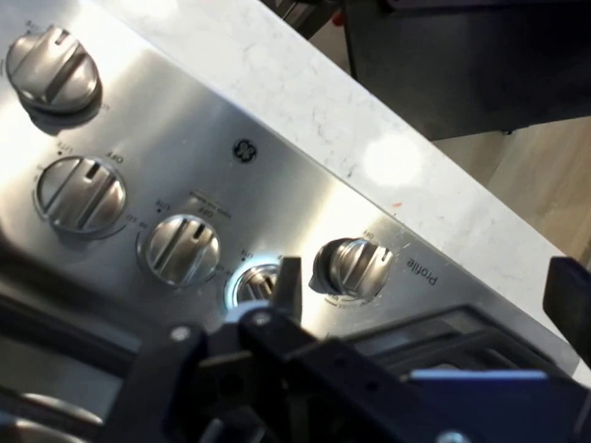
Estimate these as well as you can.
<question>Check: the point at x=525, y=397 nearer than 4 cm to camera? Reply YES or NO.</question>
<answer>NO</answer>
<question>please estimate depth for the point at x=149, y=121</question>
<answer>28.6 cm or so.</answer>
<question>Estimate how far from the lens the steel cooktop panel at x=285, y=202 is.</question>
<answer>Roughly 31.6 cm from the viewpoint.</answer>
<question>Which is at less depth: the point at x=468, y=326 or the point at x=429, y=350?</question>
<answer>The point at x=429, y=350, it seems.</answer>
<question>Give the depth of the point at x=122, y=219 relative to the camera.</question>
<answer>The point at x=122, y=219 sits about 28.6 cm away.</answer>
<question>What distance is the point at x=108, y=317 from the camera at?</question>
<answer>Maybe 31.1 cm.</answer>
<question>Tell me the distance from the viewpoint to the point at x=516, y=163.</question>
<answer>It's 164.0 cm away.</answer>
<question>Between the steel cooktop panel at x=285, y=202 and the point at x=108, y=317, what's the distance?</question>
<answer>Close to 13.9 cm.</answer>
